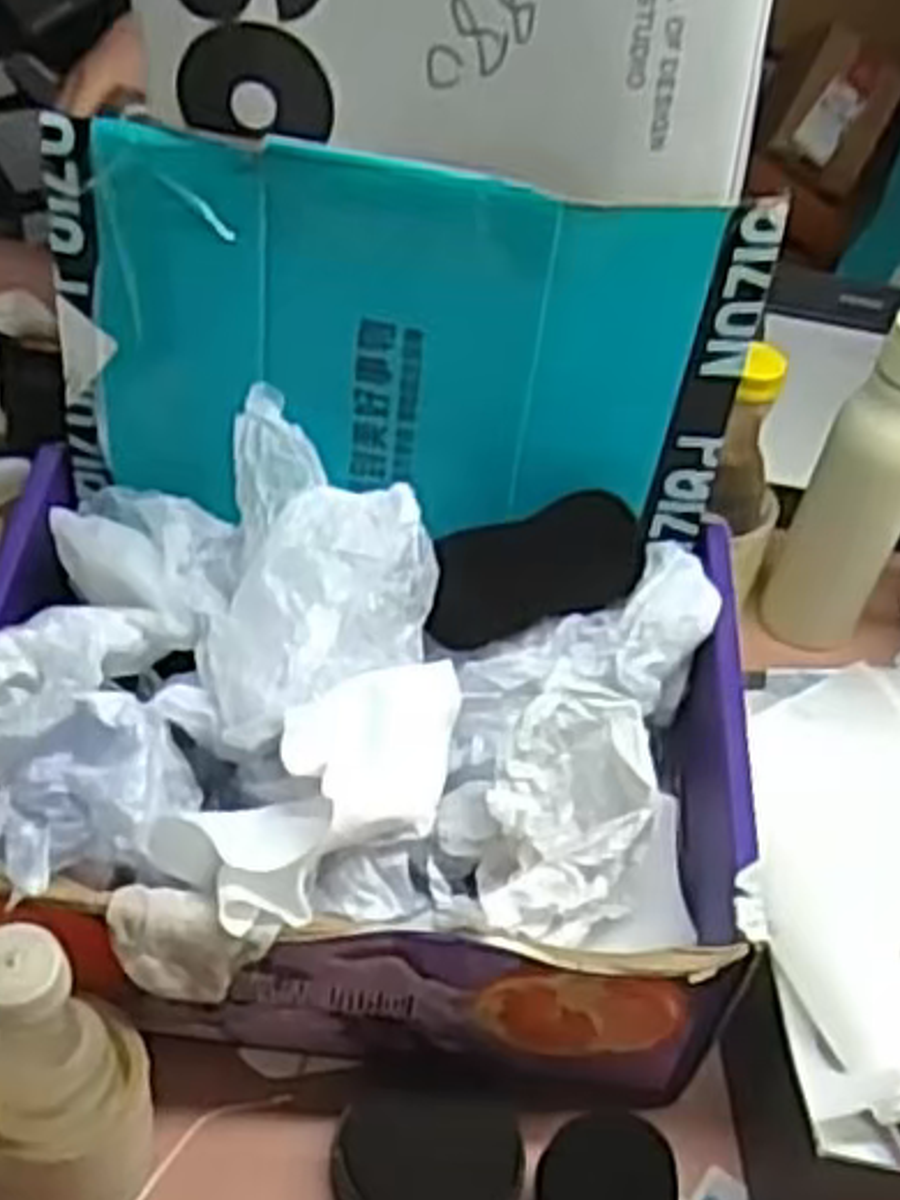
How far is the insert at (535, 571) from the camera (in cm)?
77.7
